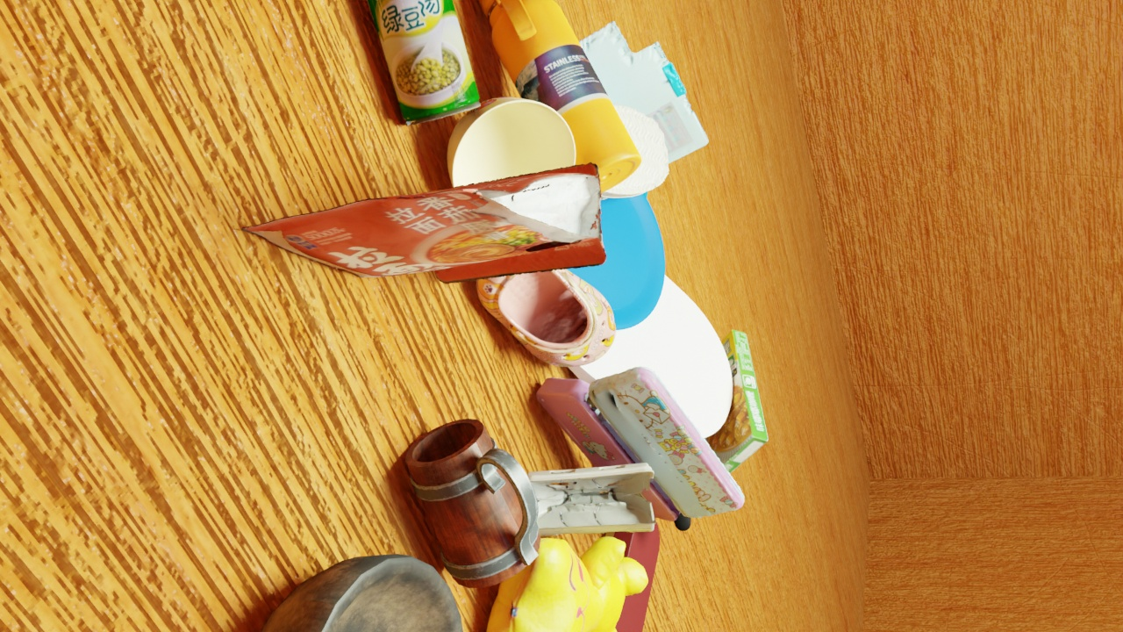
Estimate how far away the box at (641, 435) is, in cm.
83.2
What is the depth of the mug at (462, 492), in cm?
63.1
